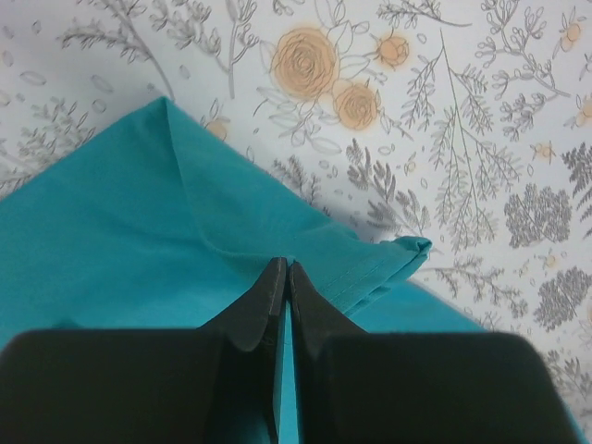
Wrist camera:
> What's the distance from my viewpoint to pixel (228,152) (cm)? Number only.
20.9
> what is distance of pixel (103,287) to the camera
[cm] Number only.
21.6
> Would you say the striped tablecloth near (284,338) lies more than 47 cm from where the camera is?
striped tablecloth not visible
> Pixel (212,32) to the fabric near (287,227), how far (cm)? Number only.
11.5
